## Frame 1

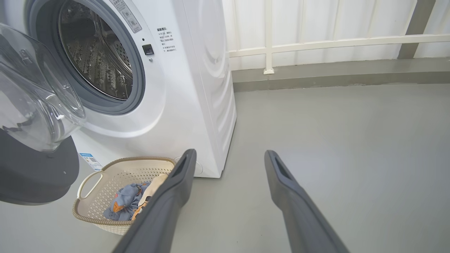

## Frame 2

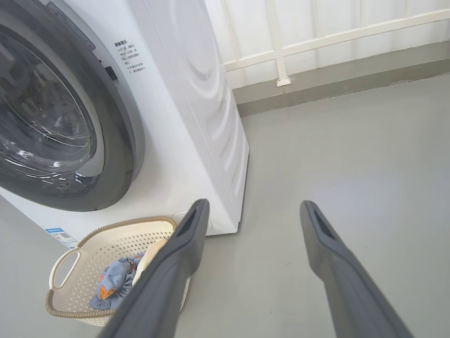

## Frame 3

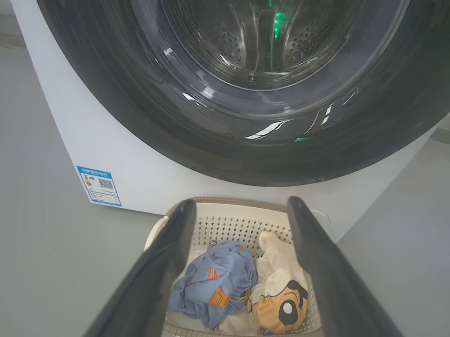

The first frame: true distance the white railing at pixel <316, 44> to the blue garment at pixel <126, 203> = 126.8 cm
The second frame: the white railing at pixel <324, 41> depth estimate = 104.9 cm
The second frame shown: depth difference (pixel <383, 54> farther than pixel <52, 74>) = 67.1 cm
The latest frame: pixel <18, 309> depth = 40.2 cm
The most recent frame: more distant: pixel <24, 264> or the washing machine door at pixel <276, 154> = pixel <24, 264>
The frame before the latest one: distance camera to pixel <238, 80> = 130.0 cm
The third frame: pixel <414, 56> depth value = 22.7 cm
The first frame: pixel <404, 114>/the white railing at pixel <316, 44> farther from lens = the white railing at pixel <316, 44>
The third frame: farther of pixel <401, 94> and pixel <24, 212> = pixel <24, 212>
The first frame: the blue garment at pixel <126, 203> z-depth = 50.9 cm
